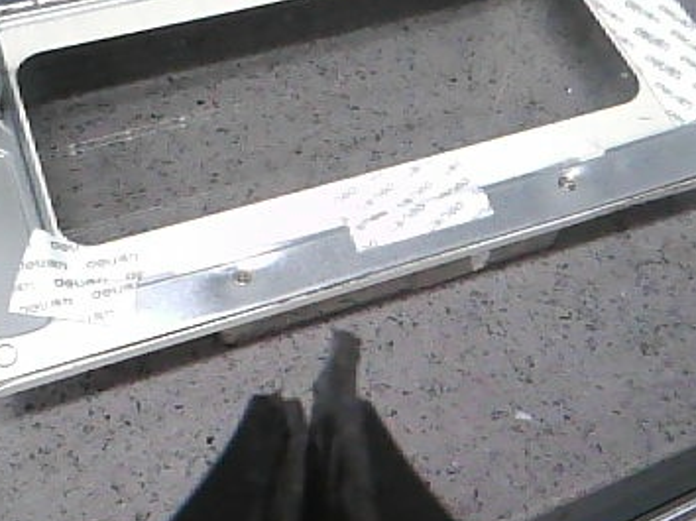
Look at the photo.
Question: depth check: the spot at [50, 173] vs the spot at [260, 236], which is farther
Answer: The spot at [50, 173].

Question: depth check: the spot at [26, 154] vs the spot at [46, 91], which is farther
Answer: The spot at [46, 91].

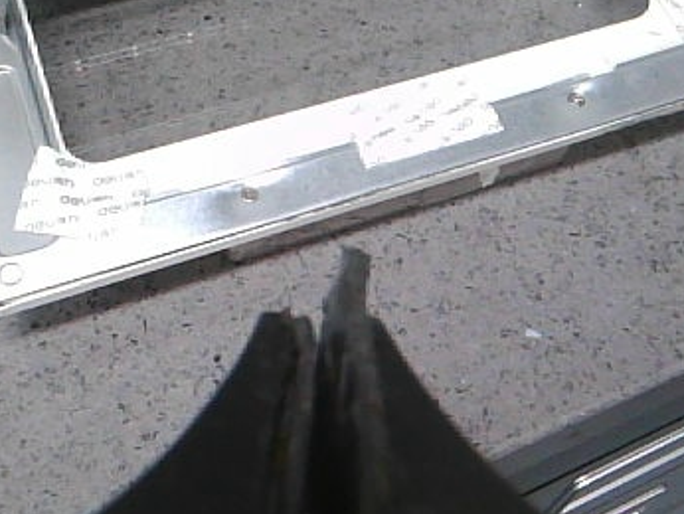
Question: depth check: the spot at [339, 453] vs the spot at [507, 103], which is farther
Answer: The spot at [507, 103].

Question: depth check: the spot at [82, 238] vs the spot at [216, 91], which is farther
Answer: The spot at [216, 91].

